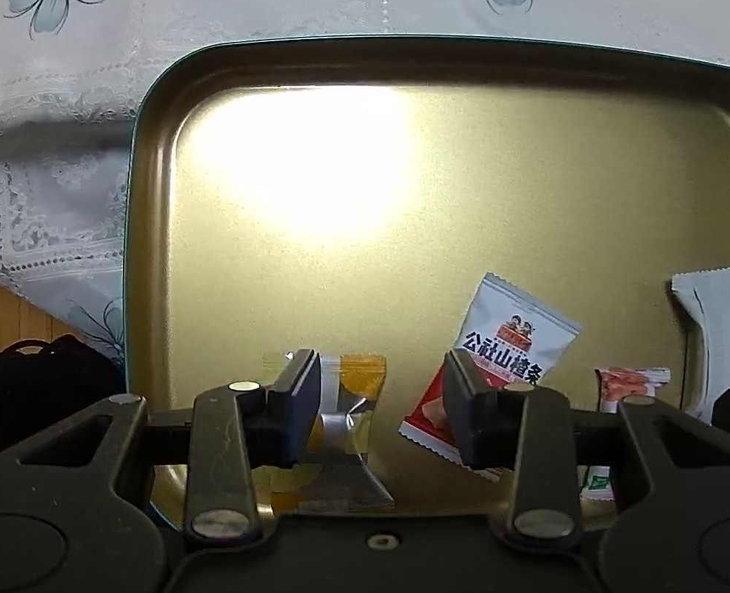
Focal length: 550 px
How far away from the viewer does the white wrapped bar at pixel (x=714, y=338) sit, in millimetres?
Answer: 212
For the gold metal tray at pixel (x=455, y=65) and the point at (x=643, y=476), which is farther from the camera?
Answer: gold metal tray at pixel (x=455, y=65)
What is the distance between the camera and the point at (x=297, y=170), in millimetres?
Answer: 235
